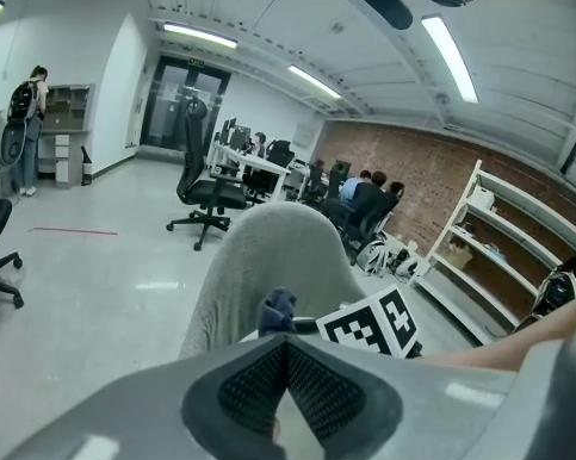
How far off is the cloth at x=278, y=310 from whoever took this picture?
1. 201.8 cm 2. 101.3 cm 3. 50.8 cm 4. 25.5 cm
4. 25.5 cm
Looking at this photo, what's the depth of pixel x=403, y=334?
1. 3.6 cm 2. 8.8 cm 3. 5.7 cm 4. 13.7 cm
4. 13.7 cm
Do you think pixel x=377, y=309 or pixel x=169, y=259 is closer to the camera?
1. pixel x=377, y=309 2. pixel x=169, y=259
1. pixel x=377, y=309
How far off is pixel x=169, y=259 from the cloth at x=278, y=310?
1. 120.4 cm 2. 46.2 cm 3. 74.6 cm
1. 120.4 cm
distance pixel x=334, y=175 and pixel x=410, y=222
1. 163.8 cm 2. 78.1 cm 3. 37.3 cm
1. 163.8 cm
